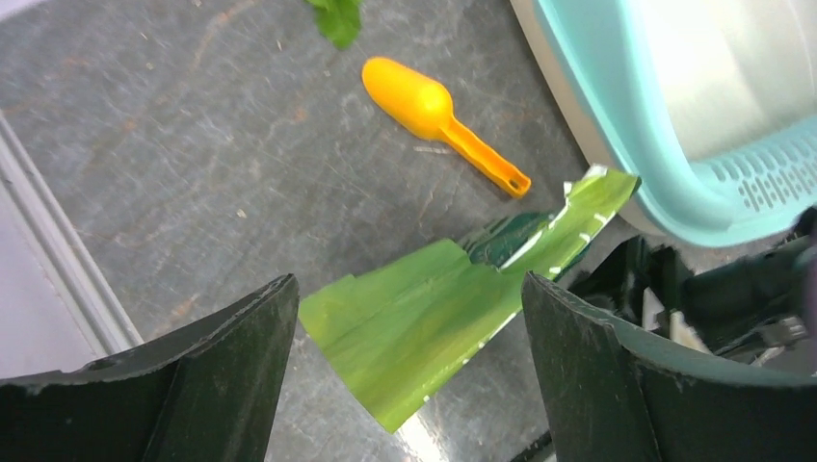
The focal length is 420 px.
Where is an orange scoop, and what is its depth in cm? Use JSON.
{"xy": [412, 96], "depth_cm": 44.2}
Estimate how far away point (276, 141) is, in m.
0.460
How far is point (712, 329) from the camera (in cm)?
25.9
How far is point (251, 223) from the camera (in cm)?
44.5
